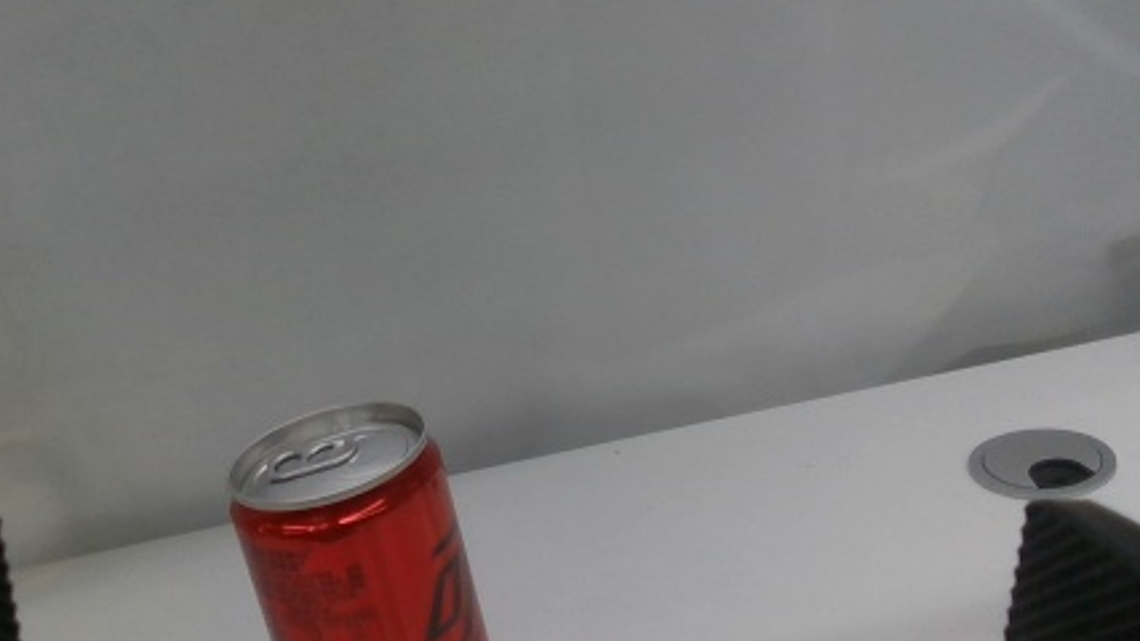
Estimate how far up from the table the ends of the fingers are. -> The tips are 0.209 m up.
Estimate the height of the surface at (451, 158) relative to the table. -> Its height is 0.159 m.
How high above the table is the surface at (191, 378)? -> It's 0.077 m up.
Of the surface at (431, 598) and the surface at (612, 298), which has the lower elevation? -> It's the surface at (612, 298).
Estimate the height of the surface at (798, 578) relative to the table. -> Its height is 0.000 m.
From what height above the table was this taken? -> The camera is at 0.275 m.
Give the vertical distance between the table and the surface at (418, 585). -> It's 0.118 m up.
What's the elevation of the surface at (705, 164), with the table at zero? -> Its height is 0.127 m.
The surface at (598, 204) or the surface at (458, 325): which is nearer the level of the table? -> The surface at (458, 325) is lower.
